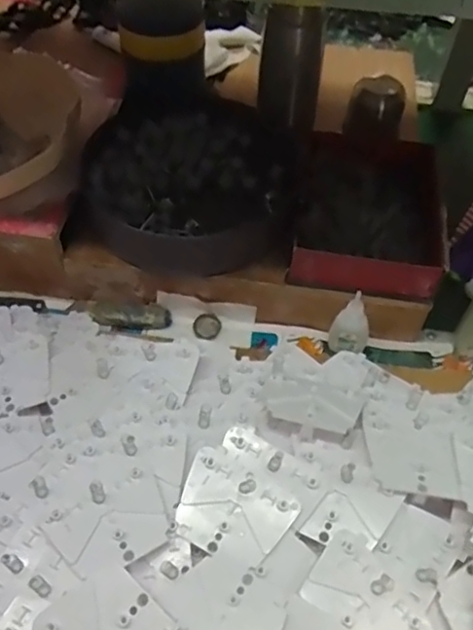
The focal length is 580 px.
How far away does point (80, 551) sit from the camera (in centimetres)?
39.1

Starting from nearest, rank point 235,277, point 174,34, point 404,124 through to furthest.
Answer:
point 235,277
point 174,34
point 404,124

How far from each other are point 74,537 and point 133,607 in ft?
0.208

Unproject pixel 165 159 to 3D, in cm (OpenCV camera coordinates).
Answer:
(-7.3, -16.0, 59.9)

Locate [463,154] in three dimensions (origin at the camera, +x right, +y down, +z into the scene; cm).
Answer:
(32.4, -22.9, 84.1)

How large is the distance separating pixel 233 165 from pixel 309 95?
0.116 meters

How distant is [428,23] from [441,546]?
32.19 inches

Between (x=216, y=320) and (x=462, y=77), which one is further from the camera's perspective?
(x=462, y=77)

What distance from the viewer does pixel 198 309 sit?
57.9 cm

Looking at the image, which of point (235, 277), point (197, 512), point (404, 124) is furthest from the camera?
point (404, 124)

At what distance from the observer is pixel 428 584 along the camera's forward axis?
0.406 metres

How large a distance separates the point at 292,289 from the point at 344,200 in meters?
0.101

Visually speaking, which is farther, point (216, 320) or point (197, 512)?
point (216, 320)

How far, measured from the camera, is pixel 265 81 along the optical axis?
604 millimetres

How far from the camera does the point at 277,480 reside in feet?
1.412

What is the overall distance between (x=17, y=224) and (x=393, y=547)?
41.3cm

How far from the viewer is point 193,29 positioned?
2.006 feet

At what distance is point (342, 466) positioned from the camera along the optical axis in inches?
17.31

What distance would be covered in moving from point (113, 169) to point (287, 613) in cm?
42.0

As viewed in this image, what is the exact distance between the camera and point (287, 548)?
1.359 feet

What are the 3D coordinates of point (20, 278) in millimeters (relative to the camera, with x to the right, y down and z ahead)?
(-215, -36, 577)

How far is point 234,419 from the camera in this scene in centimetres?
46.7

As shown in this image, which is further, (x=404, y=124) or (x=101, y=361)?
(x=404, y=124)
